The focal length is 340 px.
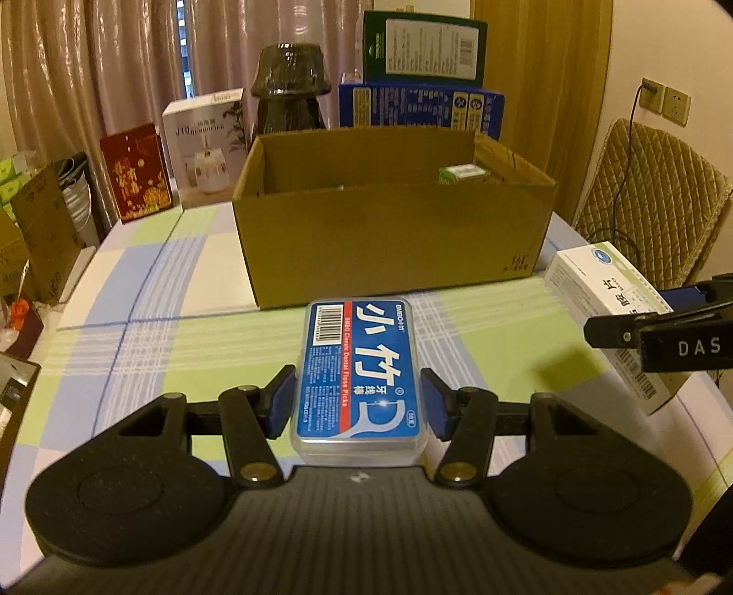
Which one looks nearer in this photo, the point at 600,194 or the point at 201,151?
the point at 201,151

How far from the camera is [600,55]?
0.622 metres

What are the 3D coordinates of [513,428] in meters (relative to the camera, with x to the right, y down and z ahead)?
(0.046, 0.041, 0.089)

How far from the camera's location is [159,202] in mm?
515

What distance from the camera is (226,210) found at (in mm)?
527

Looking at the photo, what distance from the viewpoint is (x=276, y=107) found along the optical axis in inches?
18.17

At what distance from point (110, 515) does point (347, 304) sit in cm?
14.1

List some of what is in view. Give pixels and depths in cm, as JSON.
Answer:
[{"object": "checked tabletop", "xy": [151, 311], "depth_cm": 34.8}]

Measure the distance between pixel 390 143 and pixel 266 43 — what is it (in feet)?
3.735

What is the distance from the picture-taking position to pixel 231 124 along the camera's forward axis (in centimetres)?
46.5

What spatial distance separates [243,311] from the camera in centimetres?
35.5

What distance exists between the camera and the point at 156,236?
47.0 cm

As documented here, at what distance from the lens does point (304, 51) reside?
1.352 feet

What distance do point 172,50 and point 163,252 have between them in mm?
1190

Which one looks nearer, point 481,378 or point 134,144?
point 481,378

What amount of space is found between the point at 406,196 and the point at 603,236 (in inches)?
32.74

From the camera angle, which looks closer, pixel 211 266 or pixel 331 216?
pixel 331 216

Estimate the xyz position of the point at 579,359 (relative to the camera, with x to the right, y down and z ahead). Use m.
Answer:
(0.228, 0.071, 0.298)
